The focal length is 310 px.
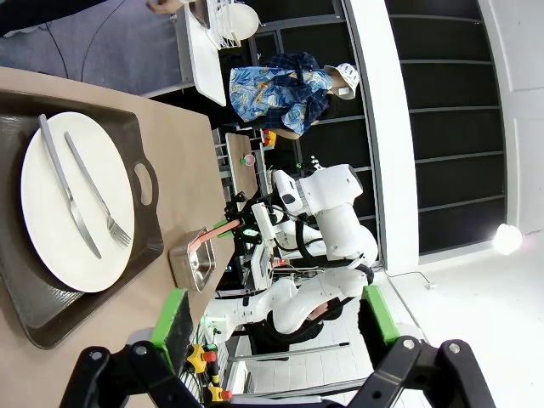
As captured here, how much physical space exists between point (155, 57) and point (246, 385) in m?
2.75

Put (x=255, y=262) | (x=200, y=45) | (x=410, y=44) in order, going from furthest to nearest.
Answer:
(x=410, y=44)
(x=255, y=262)
(x=200, y=45)

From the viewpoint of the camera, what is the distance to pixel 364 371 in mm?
2965

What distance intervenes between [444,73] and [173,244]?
525.2cm

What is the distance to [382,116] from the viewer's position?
14.384ft

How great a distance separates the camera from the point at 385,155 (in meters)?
4.54

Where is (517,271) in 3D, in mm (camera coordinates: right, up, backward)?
(4012, -1023, -3824)

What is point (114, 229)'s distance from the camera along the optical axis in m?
0.46

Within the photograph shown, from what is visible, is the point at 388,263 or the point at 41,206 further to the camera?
the point at 388,263

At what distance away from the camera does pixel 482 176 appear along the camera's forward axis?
4.68 m

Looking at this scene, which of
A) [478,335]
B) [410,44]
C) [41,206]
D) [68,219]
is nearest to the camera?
[41,206]

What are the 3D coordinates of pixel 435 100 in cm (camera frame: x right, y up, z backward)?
(271.2, 177.9, -438.4)

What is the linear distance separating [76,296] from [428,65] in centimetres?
540.0

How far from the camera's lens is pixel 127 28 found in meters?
2.02

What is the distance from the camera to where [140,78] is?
2237mm

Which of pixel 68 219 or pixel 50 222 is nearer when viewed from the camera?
pixel 50 222

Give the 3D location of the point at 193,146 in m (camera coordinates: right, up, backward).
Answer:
(-0.254, 0.204, -0.980)

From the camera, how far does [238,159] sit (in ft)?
8.00

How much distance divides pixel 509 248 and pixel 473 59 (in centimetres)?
359.6

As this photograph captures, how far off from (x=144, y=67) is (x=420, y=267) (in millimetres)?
5074

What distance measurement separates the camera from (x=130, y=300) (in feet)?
1.59

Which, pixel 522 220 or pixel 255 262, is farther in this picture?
pixel 522 220

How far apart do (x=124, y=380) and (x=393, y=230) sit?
5.13 m
